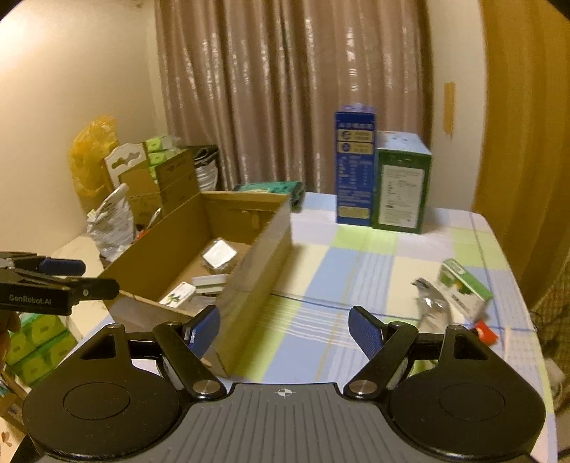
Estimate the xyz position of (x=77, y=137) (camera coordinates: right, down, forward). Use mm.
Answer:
(-1274, -674, 1169)

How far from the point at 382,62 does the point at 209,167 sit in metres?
1.241

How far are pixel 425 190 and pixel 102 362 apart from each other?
628 mm

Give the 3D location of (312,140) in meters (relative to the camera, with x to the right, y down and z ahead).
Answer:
(0.176, -0.651, 1.536)

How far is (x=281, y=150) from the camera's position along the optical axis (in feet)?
5.392

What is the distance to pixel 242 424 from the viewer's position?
0.148 ft

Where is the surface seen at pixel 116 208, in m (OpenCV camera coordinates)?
(-0.794, -0.183, 1.079)

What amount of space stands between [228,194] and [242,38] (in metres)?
1.402

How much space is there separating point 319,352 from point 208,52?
6.049 ft

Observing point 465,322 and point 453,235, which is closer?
point 465,322

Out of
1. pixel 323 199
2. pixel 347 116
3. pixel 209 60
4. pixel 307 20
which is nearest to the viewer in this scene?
pixel 347 116

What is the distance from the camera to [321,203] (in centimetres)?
78.2

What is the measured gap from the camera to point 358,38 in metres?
1.101

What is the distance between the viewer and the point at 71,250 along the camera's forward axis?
1.236m

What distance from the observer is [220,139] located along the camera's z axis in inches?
65.79

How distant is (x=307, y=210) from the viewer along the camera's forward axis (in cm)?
75.2

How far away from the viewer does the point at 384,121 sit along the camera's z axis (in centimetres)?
133.9

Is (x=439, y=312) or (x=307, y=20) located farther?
(x=307, y=20)

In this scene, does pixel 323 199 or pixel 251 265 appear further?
pixel 323 199

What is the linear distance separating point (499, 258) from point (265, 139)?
5.030ft

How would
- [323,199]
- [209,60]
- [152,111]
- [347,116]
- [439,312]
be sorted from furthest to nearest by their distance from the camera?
[152,111], [209,60], [323,199], [347,116], [439,312]

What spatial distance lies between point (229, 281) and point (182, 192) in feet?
4.079

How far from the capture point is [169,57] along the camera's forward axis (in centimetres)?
149.3
